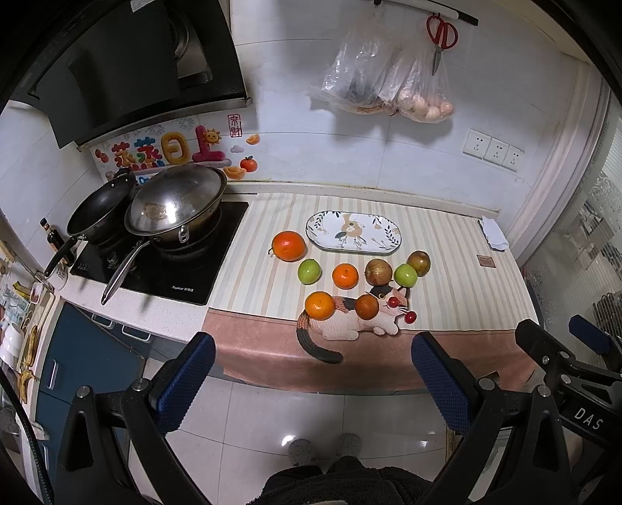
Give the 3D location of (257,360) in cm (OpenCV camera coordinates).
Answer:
(-12.0, 21.4, 48.3)

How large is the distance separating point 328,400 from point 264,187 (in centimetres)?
102.7

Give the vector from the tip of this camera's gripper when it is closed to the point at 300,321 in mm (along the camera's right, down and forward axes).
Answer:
(-27, 97, 392)

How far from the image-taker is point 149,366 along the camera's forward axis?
41.89 inches

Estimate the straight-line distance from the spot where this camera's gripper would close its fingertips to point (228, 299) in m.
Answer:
0.472

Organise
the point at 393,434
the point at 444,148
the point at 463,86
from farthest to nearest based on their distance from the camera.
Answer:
the point at 393,434, the point at 444,148, the point at 463,86

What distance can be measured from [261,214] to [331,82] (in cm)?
46.2

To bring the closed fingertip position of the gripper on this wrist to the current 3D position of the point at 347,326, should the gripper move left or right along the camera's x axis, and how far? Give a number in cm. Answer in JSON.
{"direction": "right", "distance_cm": 7.9}

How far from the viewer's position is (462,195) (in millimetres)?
739

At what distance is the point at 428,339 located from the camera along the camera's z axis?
98 mm

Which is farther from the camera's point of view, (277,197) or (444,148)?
(277,197)

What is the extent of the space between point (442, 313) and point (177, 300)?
2.228ft

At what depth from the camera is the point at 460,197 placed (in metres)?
0.746

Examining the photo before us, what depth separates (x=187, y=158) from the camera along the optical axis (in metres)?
0.728

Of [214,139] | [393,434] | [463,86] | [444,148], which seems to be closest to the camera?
[463,86]

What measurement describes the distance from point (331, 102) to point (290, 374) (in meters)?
0.698

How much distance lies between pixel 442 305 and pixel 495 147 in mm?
566

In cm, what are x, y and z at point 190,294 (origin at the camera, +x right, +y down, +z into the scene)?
(-31.2, 8.1, 55.3)

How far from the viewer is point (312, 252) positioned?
0.653 m

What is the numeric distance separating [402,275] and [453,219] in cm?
41.2

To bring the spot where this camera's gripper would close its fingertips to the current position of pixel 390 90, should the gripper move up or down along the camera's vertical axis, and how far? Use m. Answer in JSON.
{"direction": "up", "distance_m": 0.430}

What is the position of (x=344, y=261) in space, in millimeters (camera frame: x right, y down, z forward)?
(86, -4, 635)

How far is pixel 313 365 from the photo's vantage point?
1.551 feet

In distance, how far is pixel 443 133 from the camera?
0.574 m

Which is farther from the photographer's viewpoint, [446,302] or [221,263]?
[221,263]

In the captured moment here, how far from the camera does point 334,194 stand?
80.6cm
